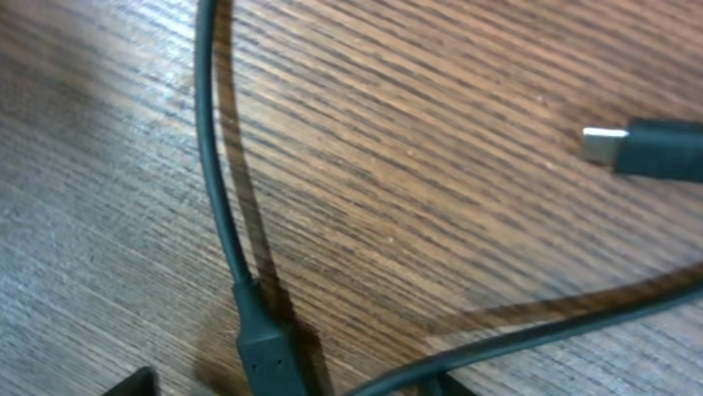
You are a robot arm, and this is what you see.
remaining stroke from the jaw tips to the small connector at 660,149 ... 1.0cm
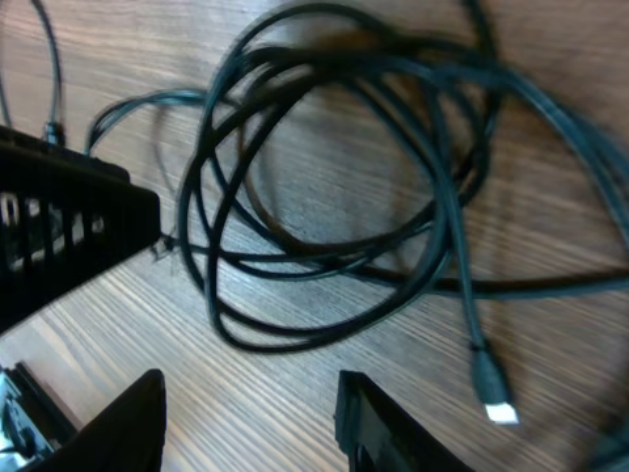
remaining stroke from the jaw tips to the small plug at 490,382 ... 3.0cm
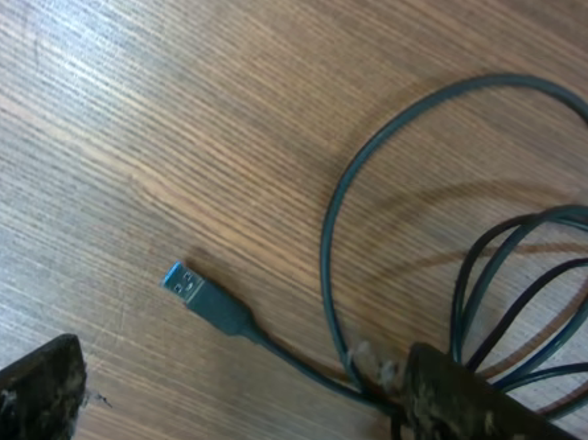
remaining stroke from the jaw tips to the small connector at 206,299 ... 7.0cm
